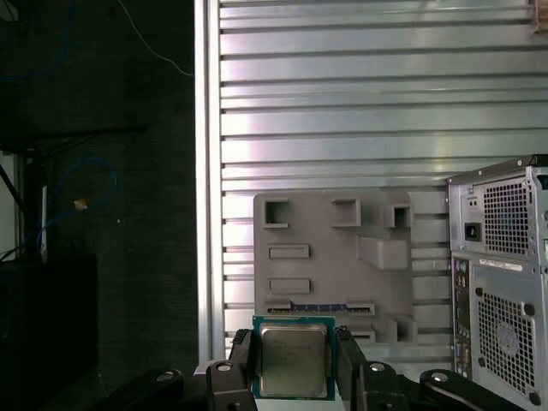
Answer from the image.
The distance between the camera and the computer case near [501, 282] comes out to 0.36 m.
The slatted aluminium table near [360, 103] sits 0.49 m from the camera.
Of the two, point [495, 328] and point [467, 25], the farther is point [467, 25].
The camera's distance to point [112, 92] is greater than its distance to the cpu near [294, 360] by 1.22 m.
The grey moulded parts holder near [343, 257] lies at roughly 0.47 m from the camera.
